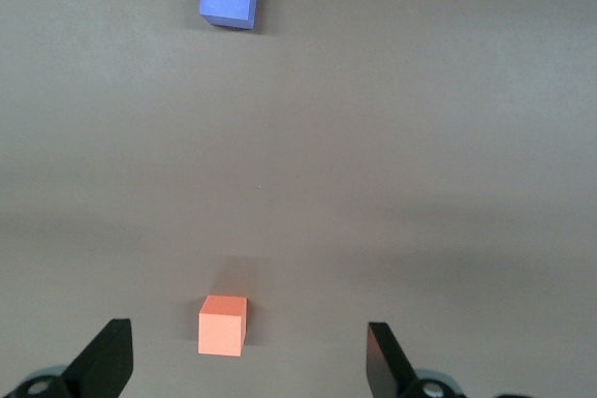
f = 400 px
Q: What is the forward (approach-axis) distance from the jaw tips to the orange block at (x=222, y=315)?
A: around 38.2 cm
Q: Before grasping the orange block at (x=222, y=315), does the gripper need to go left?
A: yes
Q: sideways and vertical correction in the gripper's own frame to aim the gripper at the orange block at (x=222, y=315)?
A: left: 6.6 cm, down: 17.2 cm
